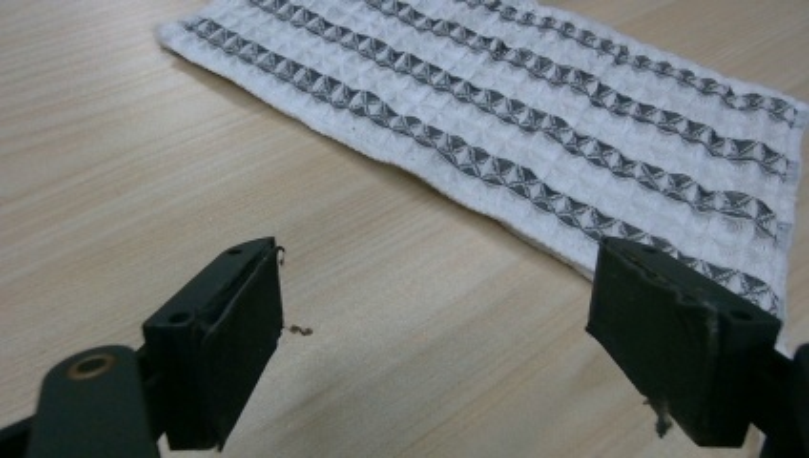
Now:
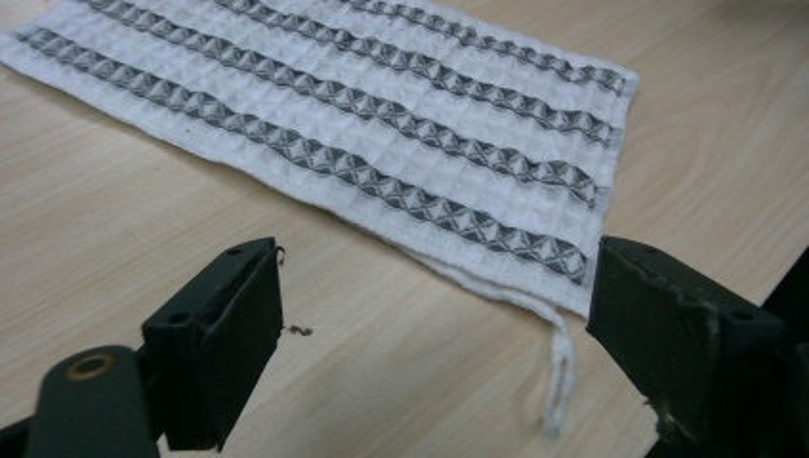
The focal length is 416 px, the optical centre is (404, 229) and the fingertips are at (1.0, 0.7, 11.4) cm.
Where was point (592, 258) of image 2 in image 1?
[782, 298]
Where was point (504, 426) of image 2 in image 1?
out of view
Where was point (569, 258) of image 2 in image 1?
[761, 296]
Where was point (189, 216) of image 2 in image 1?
[358, 214]
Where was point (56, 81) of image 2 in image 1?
[223, 70]
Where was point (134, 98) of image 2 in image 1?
[297, 92]
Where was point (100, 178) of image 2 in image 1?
[264, 169]
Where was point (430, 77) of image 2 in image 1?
[588, 94]
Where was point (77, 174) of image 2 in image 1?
[241, 163]
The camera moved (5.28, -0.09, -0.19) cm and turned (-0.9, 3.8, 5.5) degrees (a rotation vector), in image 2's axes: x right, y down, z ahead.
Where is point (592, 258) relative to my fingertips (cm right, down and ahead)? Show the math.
Same point in image 1: (782, 298)
Lens distortion: small
Corrected for the turn = (782, 298) rotated by (0.9, -3.8, -5.5) degrees = (738, 255)
Disparity in x = 738 − 592 = 146 px
Pixels from centre = 738 − 404 = 334 px
Depth = (focal length × move right − pixels from centre × move ahead) ÷ disparity = (416 × 5.28 − 334 × (-0.19)) ÷ 146 = (2196.48 − (-63.46)) ÷ 146 = 2259.94 ÷ 146 = 15.5 cm
Right of the camera = (x − centre x) × depth ÷ focal length = (592 − 404) × 15.5 ÷ 416 = 7.0 cm
Down from the camera = (y − centre y) × depth ÷ focal length = (258 − 229) × 15.5 ÷ 416 = 1.1 cm
Offset = (right, down, depth) − fingertips = (7.0, 1.1, 15.5) − (1.0, 0.7, 11.4) = (6.0, 0.4, 4.1) cm
Between the fingers? no
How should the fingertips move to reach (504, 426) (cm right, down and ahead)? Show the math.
Same point in image 1: out of view, so can't triangulate
Depth by eye ≈ 12.0 cm
Right of the camera = (x − centre x) × depth ÷ focal length = (504 − 404) × 12.0 ÷ 416 = 2.9 cm
Down from the camera = (y − centre y) × depth ÷ focal length = (426 − 229) × 12.0 ÷ 416 = 5.7 cm
Offset = (right, down, depth) − fingertips = (2.9, 5.7, 12.0) − (1.0, 0.7, 11.4) = (1.9, 5.0, 0.6) cm
Between the fingers? no
